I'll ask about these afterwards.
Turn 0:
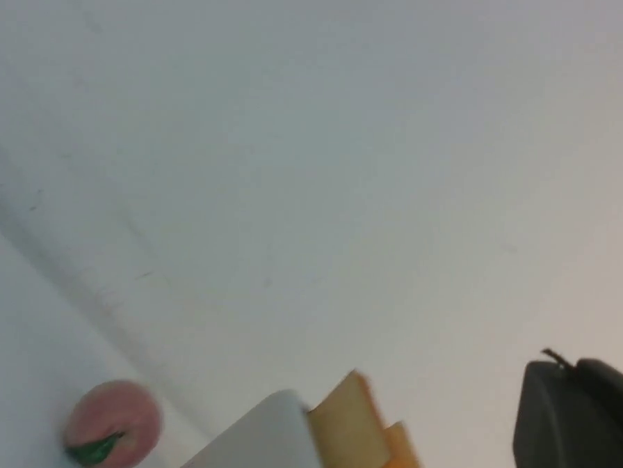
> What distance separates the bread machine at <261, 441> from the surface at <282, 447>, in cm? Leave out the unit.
3.1
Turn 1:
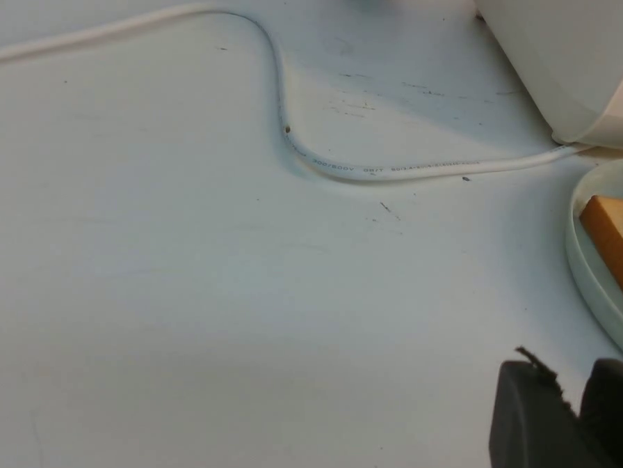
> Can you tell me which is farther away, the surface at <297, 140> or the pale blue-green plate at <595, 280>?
surface at <297, 140>
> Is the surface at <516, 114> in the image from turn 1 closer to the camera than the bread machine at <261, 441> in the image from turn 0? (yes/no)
Yes
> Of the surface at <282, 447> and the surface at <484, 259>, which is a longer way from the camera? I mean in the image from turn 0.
surface at <484, 259>
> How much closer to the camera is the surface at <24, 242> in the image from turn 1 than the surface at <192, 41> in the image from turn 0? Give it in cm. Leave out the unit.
47.3
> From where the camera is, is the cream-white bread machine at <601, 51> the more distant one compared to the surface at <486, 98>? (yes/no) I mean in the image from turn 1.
No
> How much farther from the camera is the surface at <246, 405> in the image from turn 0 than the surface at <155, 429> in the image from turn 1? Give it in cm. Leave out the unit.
62.5
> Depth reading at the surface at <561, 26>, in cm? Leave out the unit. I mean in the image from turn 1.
39.4
